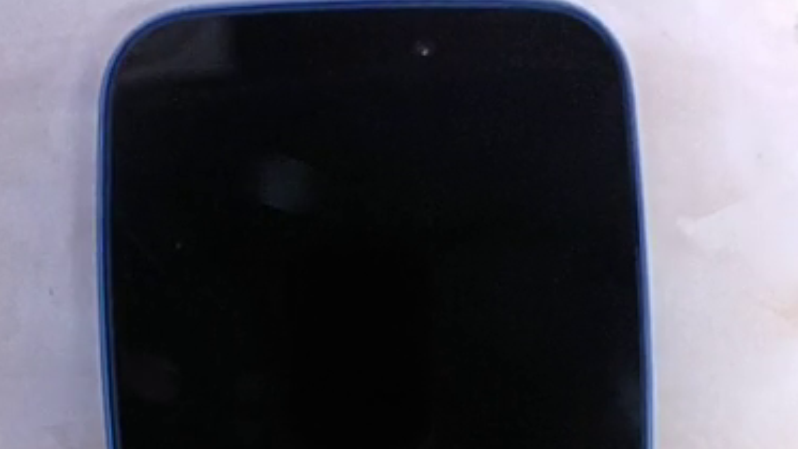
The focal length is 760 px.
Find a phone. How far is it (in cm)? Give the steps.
Position in the image: (373, 234)
Endpoints: (109, 426), (648, 412)
Size in pixels = √((648 − 109)² + (426 − 412)²) = 539 px
Physical size ≈ 7.2 cm
Depth = focal length × physical size / size in pixels = 760 × 7.2 / 539 = 10.2 cm
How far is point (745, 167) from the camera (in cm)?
10.8
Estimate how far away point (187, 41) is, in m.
0.093
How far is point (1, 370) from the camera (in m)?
0.098
